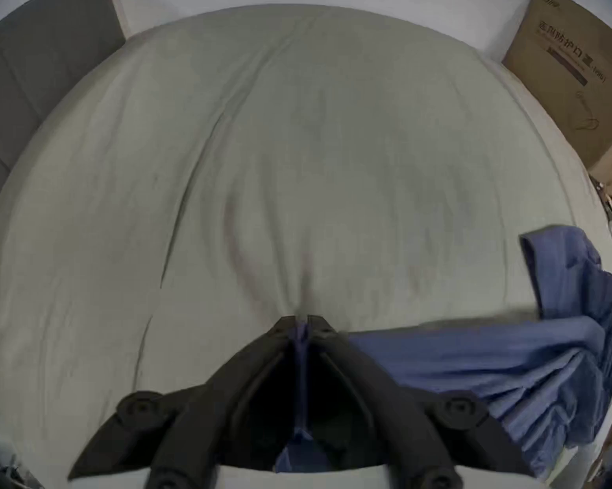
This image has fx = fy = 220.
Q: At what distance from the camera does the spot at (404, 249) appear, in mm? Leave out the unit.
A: 136
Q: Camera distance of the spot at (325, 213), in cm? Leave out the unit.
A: 14
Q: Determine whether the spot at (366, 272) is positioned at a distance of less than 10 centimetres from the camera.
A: No
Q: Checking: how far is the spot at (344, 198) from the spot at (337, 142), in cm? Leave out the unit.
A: 5
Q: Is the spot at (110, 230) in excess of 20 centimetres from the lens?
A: No
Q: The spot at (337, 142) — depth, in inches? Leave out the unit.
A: 6
